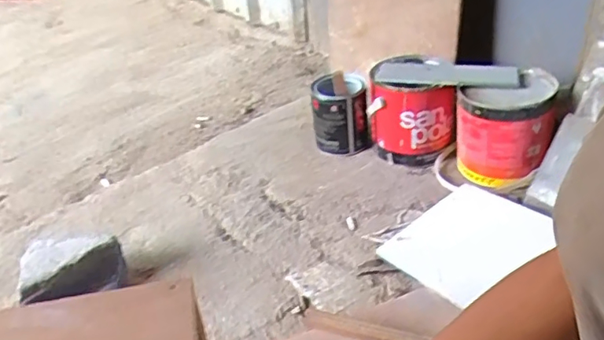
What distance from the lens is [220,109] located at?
1395 millimetres

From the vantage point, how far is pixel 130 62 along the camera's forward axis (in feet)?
5.22

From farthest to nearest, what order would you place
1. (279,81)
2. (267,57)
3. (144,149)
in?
(267,57), (279,81), (144,149)

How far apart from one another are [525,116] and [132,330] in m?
0.68

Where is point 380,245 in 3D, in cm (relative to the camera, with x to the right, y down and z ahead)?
(11.9, 11.5, 83.0)

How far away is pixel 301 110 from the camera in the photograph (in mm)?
1309

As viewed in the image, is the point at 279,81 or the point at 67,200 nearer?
the point at 67,200

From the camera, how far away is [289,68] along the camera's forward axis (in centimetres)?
166.9

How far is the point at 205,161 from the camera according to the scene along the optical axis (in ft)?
3.57

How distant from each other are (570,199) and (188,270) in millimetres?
664

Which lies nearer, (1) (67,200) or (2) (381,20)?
(1) (67,200)

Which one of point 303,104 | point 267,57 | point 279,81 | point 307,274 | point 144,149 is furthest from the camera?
point 267,57

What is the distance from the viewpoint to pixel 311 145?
3.714 feet

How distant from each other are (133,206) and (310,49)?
1.04 meters

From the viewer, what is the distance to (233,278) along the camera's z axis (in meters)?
0.81

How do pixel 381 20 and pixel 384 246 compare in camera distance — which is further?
pixel 381 20

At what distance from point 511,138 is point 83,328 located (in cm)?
69.0

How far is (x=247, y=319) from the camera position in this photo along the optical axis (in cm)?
74.1

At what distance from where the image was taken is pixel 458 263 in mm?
762

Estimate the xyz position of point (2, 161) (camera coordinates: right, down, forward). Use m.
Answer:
(-0.660, -0.018, 1.207)

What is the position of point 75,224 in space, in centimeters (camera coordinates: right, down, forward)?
(-38.9, 9.4, 94.2)

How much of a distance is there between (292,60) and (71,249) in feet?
3.60

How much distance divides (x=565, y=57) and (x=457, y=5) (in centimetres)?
25.1
